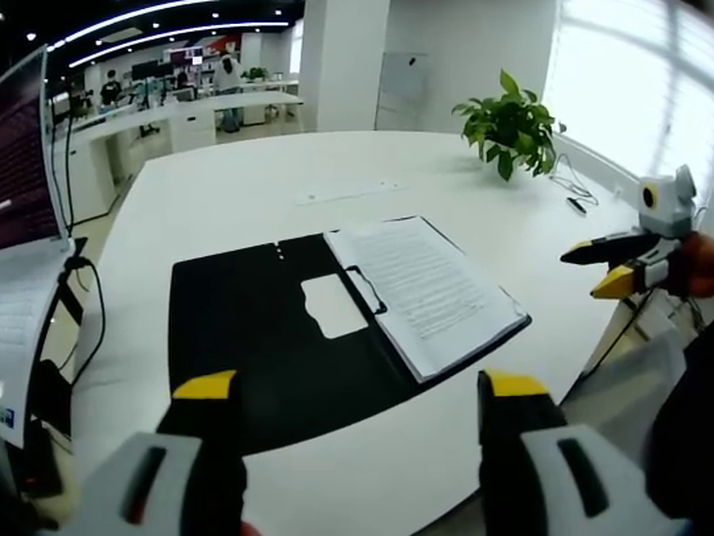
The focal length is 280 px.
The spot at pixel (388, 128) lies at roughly 342.6 cm from the camera.
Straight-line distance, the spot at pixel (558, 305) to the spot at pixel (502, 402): 44.3 cm.
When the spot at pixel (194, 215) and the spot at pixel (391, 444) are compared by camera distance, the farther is the spot at pixel (194, 215).
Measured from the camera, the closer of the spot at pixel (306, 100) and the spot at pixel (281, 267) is the spot at pixel (281, 267).
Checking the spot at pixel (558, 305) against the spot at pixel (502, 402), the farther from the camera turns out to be the spot at pixel (558, 305).
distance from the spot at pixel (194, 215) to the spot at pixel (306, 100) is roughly 276.1 cm
